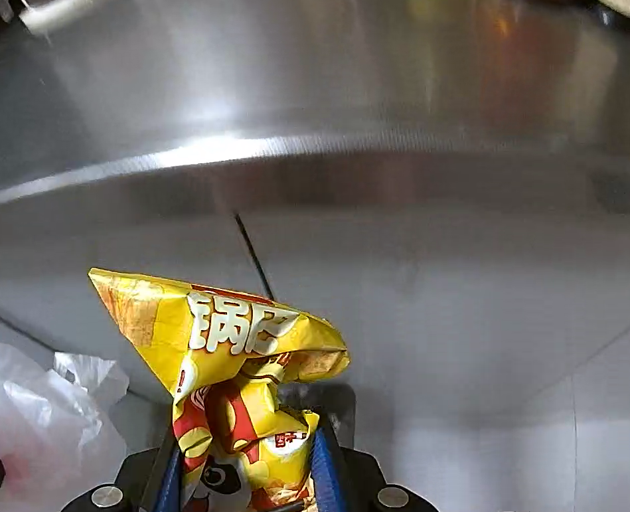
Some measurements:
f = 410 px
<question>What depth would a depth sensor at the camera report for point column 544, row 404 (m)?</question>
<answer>around 0.725 metres</answer>
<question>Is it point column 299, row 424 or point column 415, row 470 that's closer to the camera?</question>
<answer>point column 299, row 424</answer>
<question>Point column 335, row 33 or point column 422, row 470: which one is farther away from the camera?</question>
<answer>point column 422, row 470</answer>
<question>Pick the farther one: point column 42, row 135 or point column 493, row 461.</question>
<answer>point column 493, row 461</answer>
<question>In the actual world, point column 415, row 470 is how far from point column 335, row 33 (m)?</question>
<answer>around 0.830 metres</answer>
